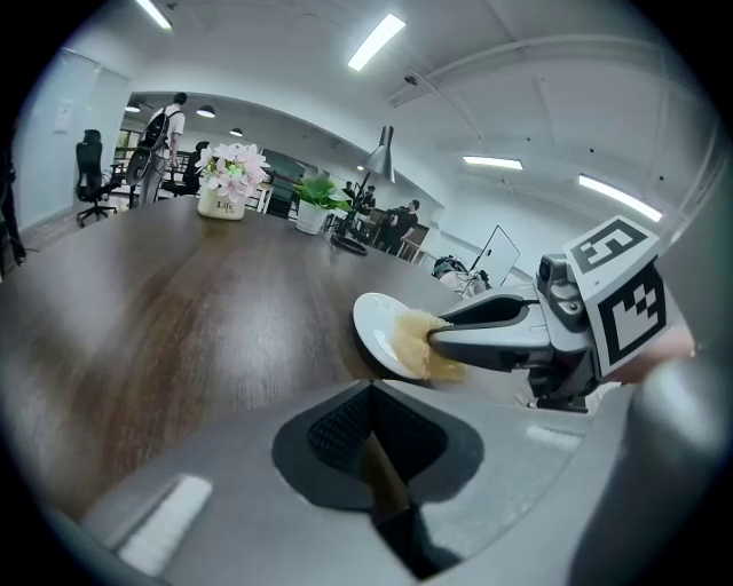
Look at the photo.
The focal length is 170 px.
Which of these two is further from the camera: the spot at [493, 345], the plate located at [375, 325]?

the plate located at [375, 325]

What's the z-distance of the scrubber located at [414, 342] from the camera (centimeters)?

approx. 14.6 centimeters

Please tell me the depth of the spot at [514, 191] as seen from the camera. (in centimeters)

approx. 295.7 centimeters

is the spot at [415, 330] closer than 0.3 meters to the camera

yes

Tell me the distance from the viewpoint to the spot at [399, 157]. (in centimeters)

approx. 323.2 centimeters

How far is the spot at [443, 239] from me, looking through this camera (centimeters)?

approx. 451.4 centimeters

